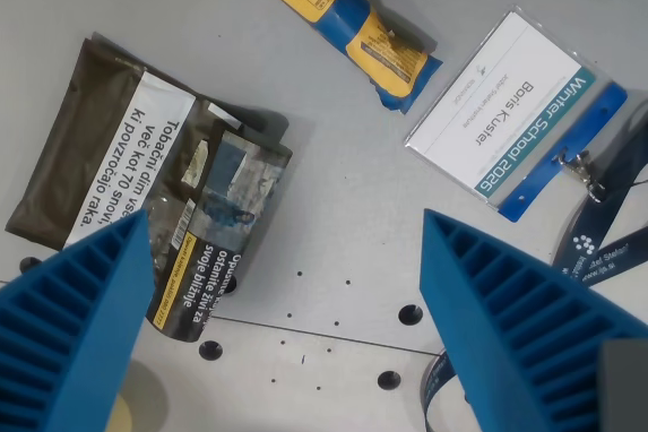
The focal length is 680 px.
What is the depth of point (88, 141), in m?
0.450
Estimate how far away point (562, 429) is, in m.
0.094
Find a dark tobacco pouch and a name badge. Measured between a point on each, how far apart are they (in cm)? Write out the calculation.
Dark tobacco pouch: at (150, 198), depth: about 46.9 cm
Name badge: at (501, 102), depth: about 44.1 cm
Difference across the image: about 23.9 cm
Depth difference = 46.9 - 44.1 = 2.8 cm
Straight-line distance = sqrt(difference across the image^2 + depth difference^2) = sqrt(23.9^2 + 2.8^2) = 24.1 cm
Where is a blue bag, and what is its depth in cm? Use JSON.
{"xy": [331, 11], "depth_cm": 38.7}
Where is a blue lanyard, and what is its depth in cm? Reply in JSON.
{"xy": [606, 207], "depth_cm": 46.1}
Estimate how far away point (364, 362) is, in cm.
52.7
